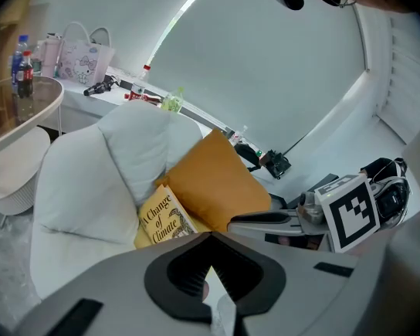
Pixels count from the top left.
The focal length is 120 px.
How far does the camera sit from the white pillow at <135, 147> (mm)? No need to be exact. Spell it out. three hundred three millimetres
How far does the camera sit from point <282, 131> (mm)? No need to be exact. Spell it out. one thousand one hundred seventeen millimetres
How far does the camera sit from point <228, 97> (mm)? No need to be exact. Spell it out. seven hundred seventy-one millimetres
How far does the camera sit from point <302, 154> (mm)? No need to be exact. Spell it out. one thousand two hundred seventy-three millimetres
